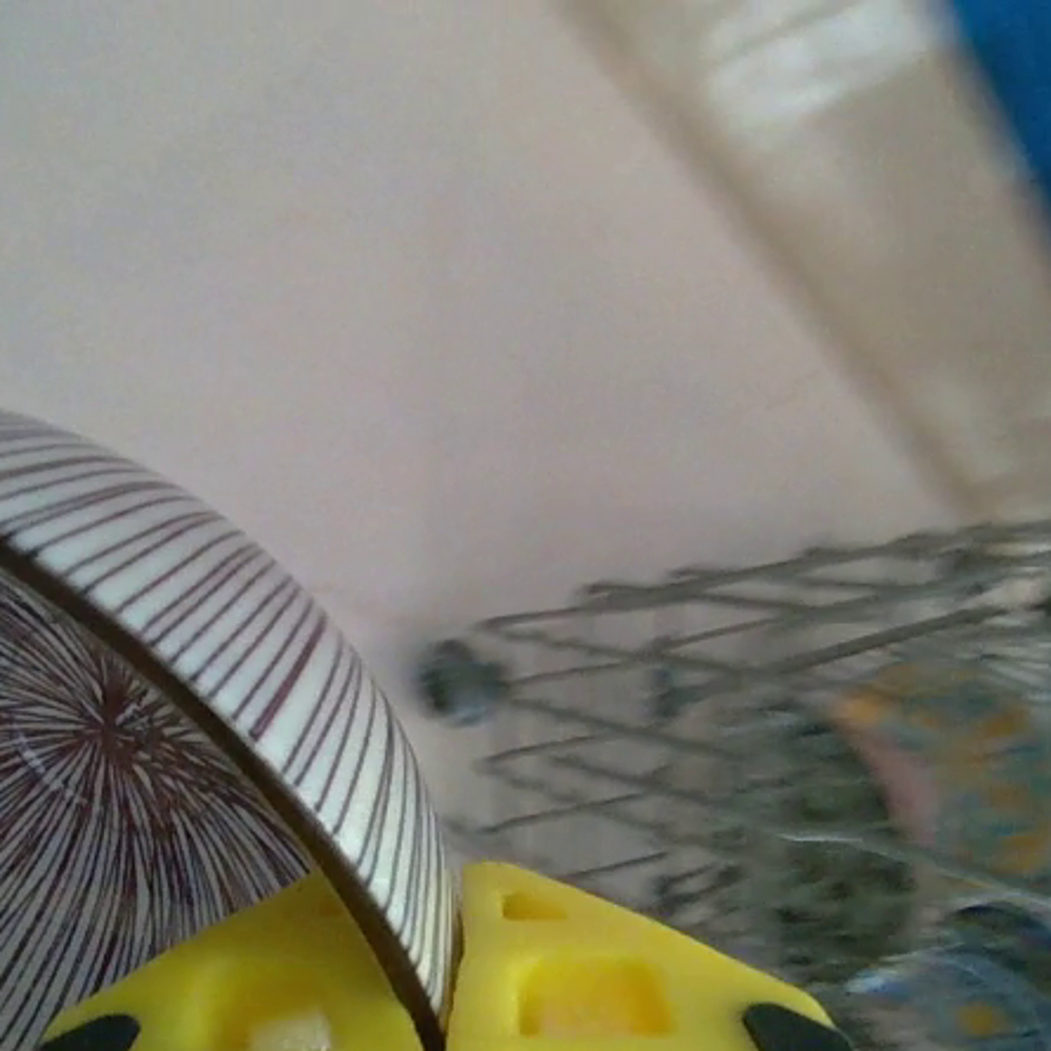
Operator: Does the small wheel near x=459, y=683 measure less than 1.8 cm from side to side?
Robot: no
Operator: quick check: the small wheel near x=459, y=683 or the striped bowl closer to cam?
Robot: the striped bowl
